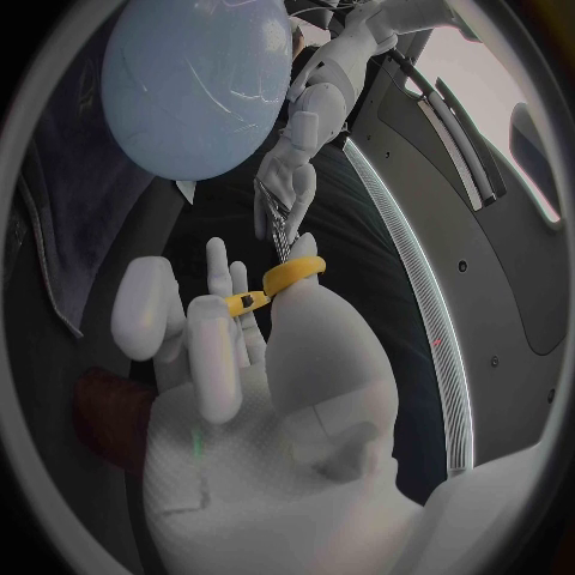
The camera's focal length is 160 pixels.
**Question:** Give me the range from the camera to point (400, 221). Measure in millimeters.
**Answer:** 1319 mm

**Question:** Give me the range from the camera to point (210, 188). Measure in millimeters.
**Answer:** 824 mm

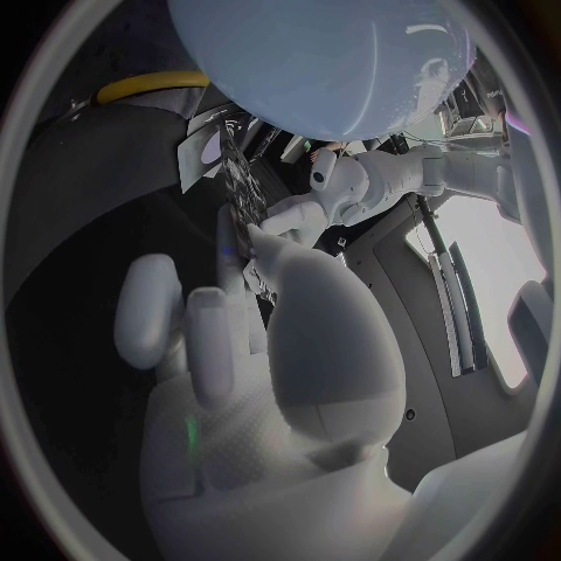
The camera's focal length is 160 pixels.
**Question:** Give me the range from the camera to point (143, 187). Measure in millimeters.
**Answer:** 181 mm

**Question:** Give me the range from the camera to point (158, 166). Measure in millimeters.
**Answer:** 183 mm

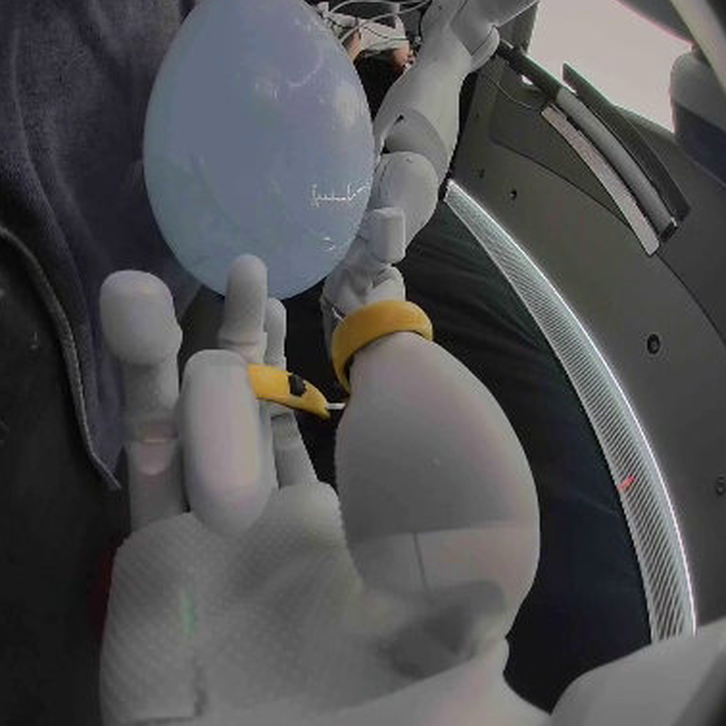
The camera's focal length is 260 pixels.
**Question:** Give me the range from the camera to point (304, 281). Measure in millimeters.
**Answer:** 172 mm

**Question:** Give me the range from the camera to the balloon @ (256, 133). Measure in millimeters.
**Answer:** 100 mm

